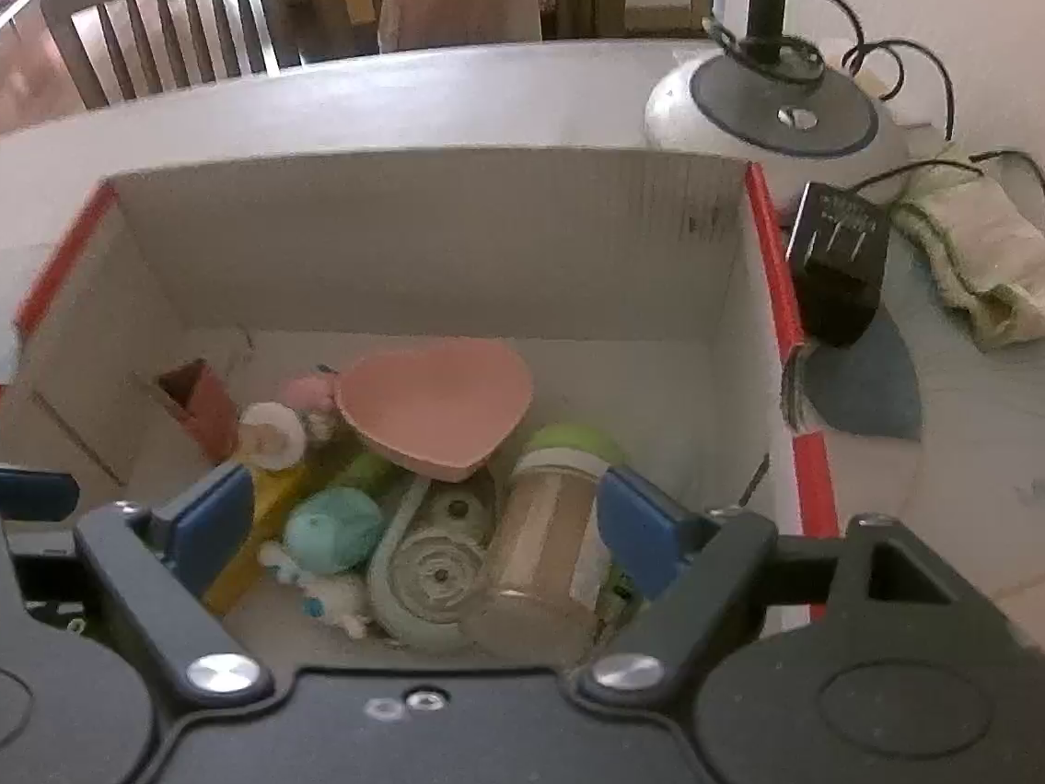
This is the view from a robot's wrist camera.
**Would the folded cloth at 996,268 appear on the right or left if this photo were shown unmirrored?**
Right

**If I crop a thin strip at a time from the right side, which of the green-lidded jar or the black adapter stays in the picture longer?**
The green-lidded jar

**Sliding the green-lidded jar straight sideways in the image until it meets the black adapter, which direction would it travel: left or right?**
Right

**A curtain is lowered over the photo from its top edge. Which of the black adapter or the green-lidded jar gets covered first?**
The black adapter

**Dragging the folded cloth at 996,268 to the right in the image: toward the centre or away from the centre?**
Away from the centre

